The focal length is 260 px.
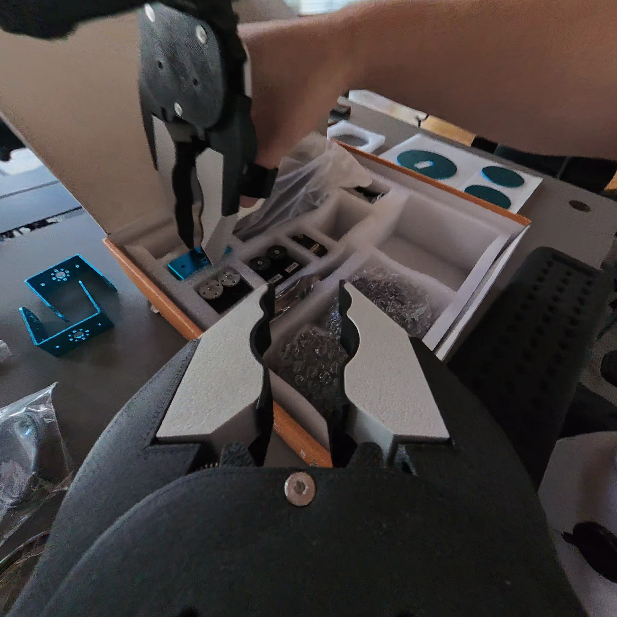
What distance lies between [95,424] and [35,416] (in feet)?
0.14

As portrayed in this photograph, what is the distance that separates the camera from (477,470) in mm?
56

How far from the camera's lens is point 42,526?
7.20 inches

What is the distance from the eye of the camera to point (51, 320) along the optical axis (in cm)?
27.7

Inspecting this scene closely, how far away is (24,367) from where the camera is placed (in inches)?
9.69

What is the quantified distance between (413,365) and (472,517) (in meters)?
0.04

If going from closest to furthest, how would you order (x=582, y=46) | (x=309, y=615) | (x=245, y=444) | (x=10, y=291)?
(x=309, y=615) → (x=245, y=444) → (x=582, y=46) → (x=10, y=291)

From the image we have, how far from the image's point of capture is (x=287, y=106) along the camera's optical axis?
166mm

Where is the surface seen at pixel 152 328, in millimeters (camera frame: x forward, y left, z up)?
(278, 168, -22)

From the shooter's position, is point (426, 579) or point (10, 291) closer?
point (426, 579)

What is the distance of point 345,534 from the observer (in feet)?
0.14

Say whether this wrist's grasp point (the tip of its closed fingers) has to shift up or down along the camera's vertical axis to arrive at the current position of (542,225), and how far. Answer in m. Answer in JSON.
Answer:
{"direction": "up", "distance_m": 0.123}

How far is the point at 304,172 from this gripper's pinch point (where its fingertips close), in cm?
17.8

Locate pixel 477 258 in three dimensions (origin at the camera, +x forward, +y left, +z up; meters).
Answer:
(0.325, -0.211, 0.062)

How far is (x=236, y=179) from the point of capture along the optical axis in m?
0.17

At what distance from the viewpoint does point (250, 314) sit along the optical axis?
10.7cm

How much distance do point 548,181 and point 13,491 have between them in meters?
0.85

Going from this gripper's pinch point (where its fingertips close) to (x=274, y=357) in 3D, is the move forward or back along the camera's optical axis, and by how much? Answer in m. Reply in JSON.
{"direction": "forward", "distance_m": 0.051}

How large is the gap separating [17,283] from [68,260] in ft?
0.22

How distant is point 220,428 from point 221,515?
0.81 inches

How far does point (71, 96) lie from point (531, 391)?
543 mm

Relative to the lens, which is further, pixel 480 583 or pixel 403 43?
pixel 403 43

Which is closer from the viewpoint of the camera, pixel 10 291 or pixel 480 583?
pixel 480 583

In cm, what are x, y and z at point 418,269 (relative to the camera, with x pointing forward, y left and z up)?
(34.3, -14.6, 5.2)

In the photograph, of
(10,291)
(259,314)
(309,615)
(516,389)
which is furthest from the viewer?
(10,291)

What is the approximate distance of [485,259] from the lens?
0.27 m

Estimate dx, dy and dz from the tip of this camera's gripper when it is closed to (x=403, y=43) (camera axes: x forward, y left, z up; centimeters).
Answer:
(0.8, -5.9, 15.0)
